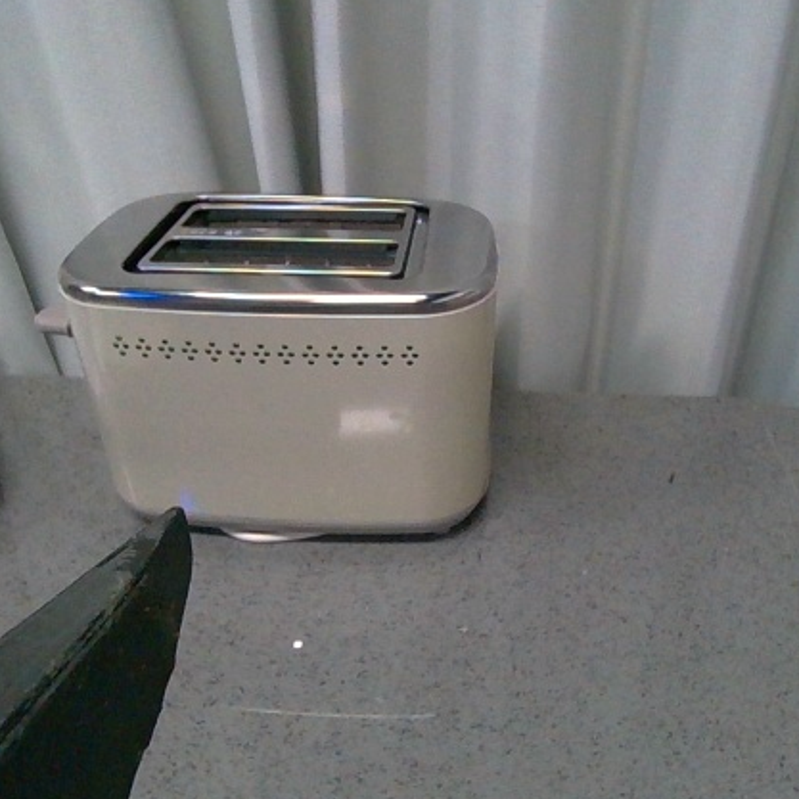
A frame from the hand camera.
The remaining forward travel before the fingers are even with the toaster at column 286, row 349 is 28.1 cm.
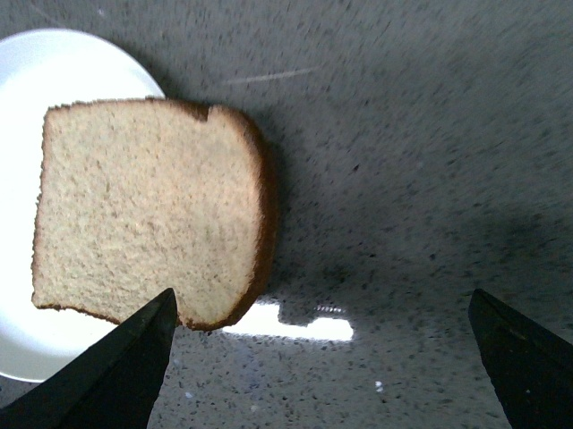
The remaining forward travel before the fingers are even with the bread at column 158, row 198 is 6.3 cm.
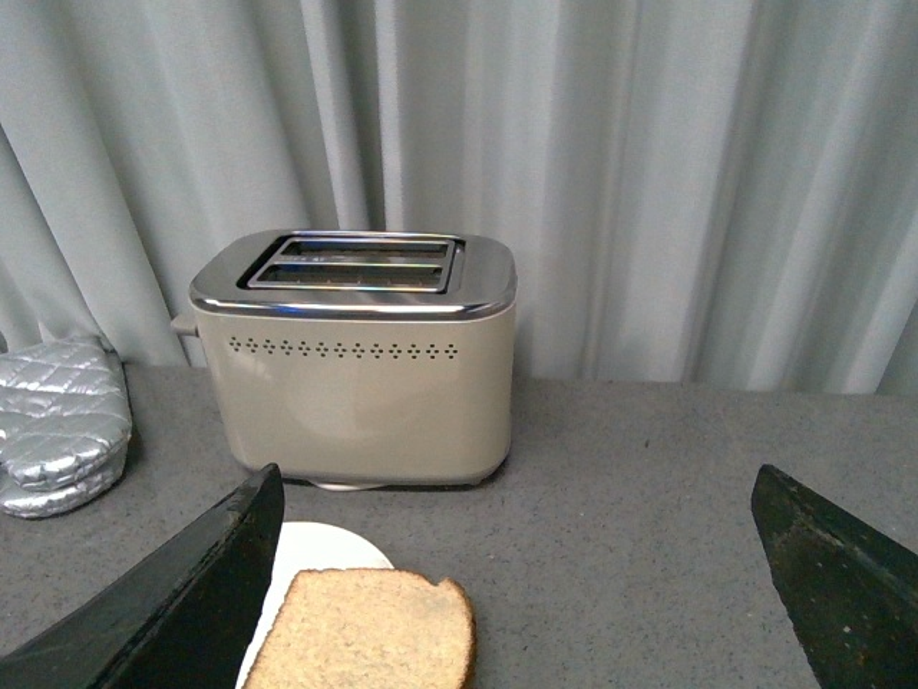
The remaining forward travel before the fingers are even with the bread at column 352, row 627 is 14.5 cm.
